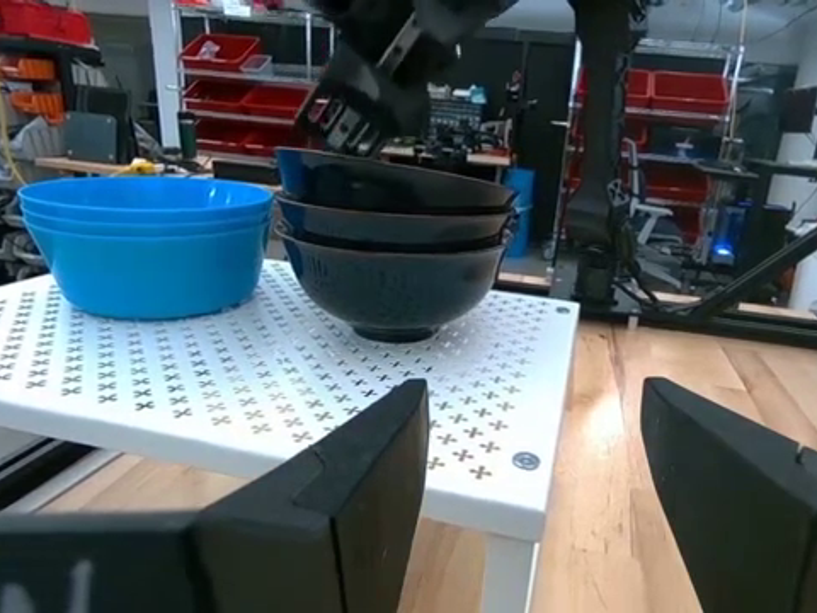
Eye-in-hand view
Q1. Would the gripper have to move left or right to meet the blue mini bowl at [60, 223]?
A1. left

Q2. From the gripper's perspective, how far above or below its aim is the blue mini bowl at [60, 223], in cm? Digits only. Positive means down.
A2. -0.8

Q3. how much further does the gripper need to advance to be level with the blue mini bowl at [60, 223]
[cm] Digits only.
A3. 15.4

